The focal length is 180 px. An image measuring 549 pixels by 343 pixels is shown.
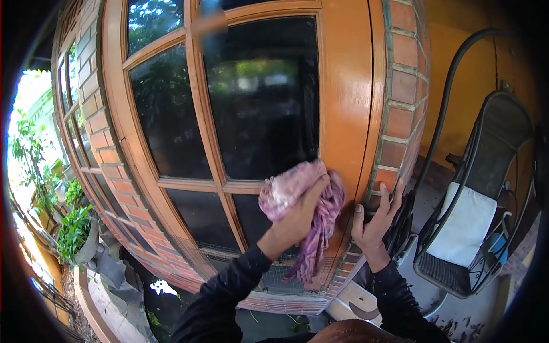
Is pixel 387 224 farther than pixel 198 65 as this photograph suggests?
Yes

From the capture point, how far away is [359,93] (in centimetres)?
23.8

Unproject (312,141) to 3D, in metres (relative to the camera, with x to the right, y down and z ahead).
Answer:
(0.063, -0.043, 0.310)

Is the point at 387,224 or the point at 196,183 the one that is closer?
the point at 387,224

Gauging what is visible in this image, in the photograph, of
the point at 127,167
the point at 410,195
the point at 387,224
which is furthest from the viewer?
the point at 410,195

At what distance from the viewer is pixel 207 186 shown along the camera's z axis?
0.394m

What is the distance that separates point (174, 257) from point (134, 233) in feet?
1.190

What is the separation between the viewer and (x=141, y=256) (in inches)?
35.16

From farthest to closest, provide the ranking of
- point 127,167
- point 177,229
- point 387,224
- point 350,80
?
point 177,229
point 127,167
point 387,224
point 350,80

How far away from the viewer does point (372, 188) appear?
313mm

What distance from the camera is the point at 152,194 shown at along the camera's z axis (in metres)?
0.449

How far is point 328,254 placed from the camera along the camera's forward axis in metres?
0.470

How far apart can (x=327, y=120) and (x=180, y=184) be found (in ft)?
1.250

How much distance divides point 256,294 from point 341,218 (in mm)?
750

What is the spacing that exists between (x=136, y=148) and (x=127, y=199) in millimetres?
272

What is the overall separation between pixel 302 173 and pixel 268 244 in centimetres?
16.1

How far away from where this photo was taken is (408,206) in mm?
716

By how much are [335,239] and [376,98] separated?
0.359 m

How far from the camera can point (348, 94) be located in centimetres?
24.3

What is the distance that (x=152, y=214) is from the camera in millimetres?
488

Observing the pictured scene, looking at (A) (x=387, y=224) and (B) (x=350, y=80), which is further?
(A) (x=387, y=224)

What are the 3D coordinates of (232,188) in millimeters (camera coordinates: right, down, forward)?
(-99, 50, 375)

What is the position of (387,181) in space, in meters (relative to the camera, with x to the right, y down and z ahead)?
(0.212, 0.031, 0.290)
